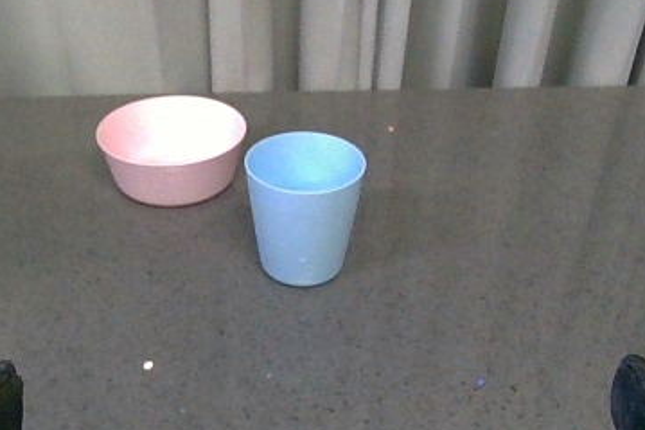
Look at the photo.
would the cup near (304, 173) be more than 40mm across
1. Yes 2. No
1. Yes
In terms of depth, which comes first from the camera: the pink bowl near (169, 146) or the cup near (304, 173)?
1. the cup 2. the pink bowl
1. the cup
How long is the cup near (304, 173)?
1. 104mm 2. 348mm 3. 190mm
1. 104mm
